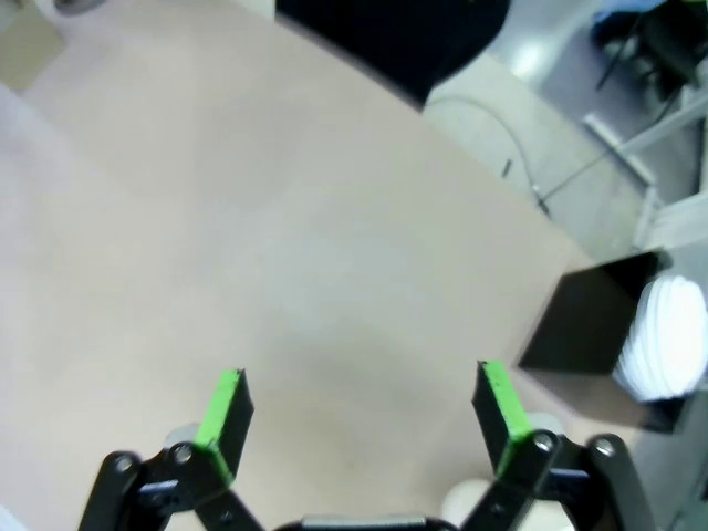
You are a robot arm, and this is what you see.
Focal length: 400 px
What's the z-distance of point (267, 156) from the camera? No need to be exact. Somewhere near 36 cm.
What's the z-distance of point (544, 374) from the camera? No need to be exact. Somewhere near 33 cm.
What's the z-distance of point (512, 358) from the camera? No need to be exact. Somewhere near 37 cm.
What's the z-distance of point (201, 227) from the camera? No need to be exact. Somewhere near 34 cm.
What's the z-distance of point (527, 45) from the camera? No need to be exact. Somewhere near 159 cm.
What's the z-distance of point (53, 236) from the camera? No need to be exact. Somewhere near 31 cm.
